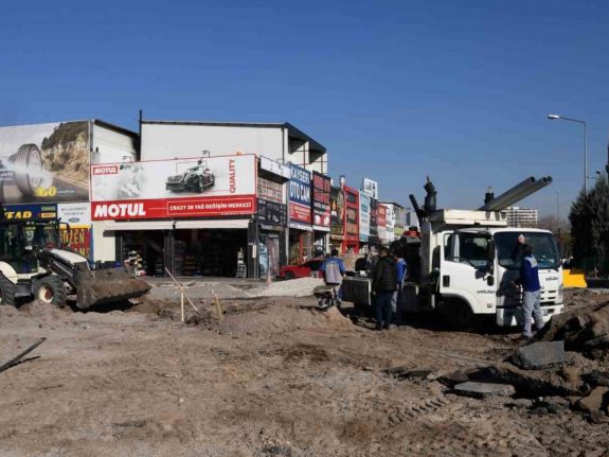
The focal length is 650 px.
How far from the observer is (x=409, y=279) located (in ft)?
46.7

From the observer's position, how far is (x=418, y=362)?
9.52 meters

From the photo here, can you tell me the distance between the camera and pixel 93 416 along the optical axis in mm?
6483

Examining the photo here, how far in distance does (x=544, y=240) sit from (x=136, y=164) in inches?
1133

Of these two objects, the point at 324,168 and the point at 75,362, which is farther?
the point at 324,168

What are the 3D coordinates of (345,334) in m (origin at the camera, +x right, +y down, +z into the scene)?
(0.81, 2.08, 12.76)

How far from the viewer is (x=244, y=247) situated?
1427 inches

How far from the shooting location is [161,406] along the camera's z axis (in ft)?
22.6

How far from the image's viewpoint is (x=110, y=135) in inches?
1696

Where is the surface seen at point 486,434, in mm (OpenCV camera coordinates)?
(1632, 1842, 5862)

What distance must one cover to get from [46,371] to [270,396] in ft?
11.1

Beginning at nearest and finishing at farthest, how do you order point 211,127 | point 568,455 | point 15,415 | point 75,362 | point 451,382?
point 568,455 → point 15,415 → point 451,382 → point 75,362 → point 211,127

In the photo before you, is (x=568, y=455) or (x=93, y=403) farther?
(x=93, y=403)

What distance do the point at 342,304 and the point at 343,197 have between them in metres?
36.3

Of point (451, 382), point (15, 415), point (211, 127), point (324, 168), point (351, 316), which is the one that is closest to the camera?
point (15, 415)

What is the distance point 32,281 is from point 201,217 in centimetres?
1906

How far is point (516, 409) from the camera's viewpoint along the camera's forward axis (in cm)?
662

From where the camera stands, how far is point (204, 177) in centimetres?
3558

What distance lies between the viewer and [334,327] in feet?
45.4

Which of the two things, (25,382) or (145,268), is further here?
(145,268)

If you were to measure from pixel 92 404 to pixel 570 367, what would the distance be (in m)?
5.23

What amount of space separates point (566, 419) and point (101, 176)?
1412 inches

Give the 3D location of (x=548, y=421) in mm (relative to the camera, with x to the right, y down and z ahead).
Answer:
(2286, 1811, 6163)
